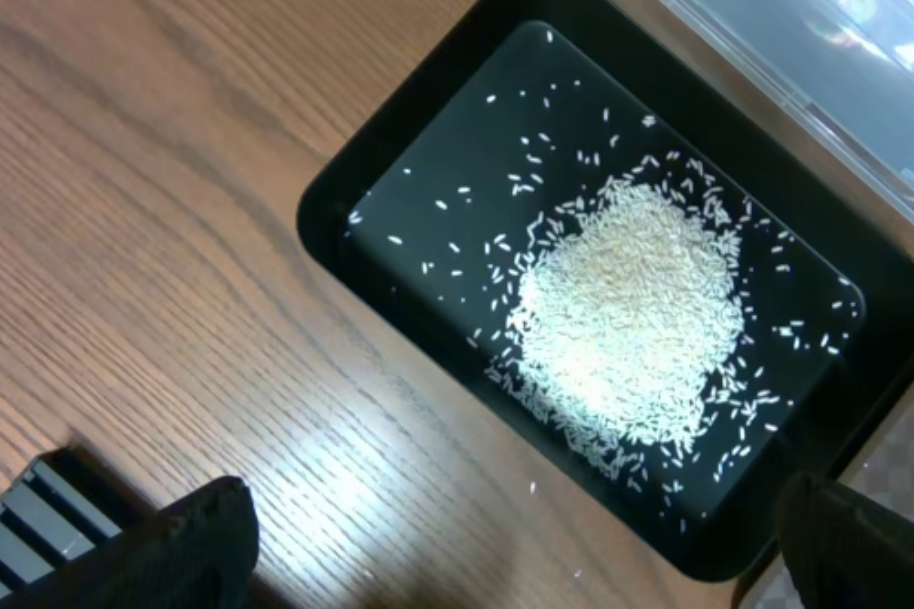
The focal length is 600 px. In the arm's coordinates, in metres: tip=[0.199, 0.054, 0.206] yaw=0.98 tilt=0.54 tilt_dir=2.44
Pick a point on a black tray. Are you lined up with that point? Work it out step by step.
Black tray: at (438, 143)
Spot straight below the gripper: (483, 394)
Gap right in the image ≈ -0.026 m
Gap up in the image ≈ 0.132 m
Image right, in the arm's axes = (cos(yaw), sin(yaw)) = (cos(0.98), sin(0.98)) = (0.557, 0.830)
Image up, in the arm's axes = (-sin(yaw), cos(yaw)) = (-0.830, 0.557)
Move = gap right × image right + gap up × image up = -0.026 × (0.557, 0.830) + 0.132 × (-0.830, 0.557) = (-0.124, 0.052) m
Target = tip + move = (0.199, 0.054) + (-0.124, 0.052) = (0.075, 0.106) m
Distance to move = √((-0.124)² + 0.052²) = 0.134 m
Lined up (within 0.02 m)? 0.134 ≥ 0.02, so no
